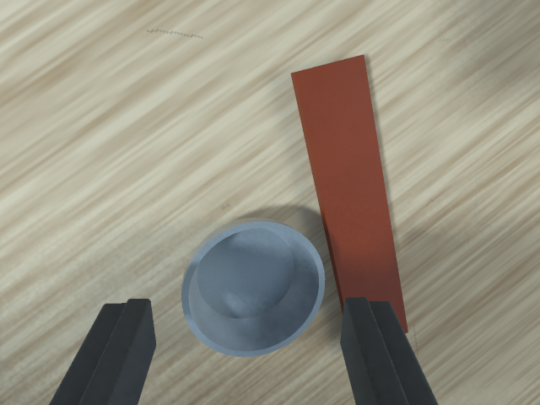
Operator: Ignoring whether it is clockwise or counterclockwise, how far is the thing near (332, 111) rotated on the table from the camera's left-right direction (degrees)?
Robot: Around 76 deg
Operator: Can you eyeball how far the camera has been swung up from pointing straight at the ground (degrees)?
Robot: Around 21 deg
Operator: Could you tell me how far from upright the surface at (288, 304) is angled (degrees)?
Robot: Around 26 deg
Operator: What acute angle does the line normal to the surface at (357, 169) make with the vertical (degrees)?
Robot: Around 0 deg
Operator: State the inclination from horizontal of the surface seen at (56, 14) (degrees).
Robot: Around 0 deg
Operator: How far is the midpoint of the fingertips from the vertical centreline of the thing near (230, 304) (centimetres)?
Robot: Around 1 centimetre
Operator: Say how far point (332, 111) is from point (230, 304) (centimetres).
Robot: Around 9 centimetres
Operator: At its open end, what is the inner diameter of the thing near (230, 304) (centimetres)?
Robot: Around 5 centimetres
